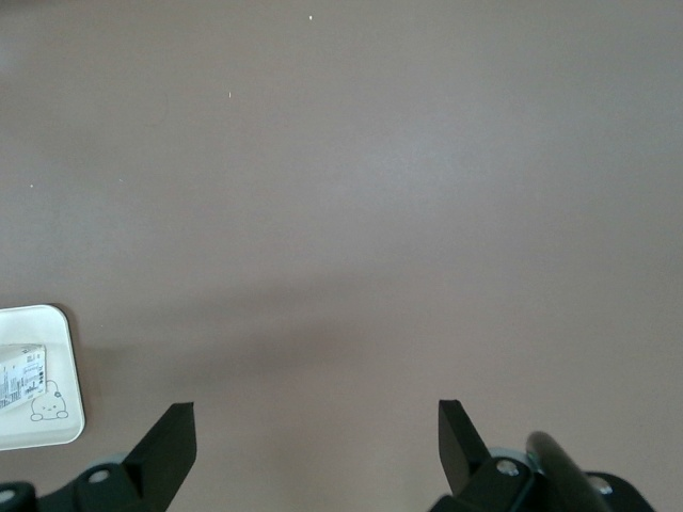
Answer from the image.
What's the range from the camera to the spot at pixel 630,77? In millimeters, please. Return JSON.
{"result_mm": 568}

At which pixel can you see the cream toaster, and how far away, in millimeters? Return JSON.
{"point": null, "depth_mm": null}

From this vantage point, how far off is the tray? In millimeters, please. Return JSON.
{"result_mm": 634}

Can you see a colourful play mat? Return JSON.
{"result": false}

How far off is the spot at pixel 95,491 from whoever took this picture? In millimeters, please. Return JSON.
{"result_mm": 98}

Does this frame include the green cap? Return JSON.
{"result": false}

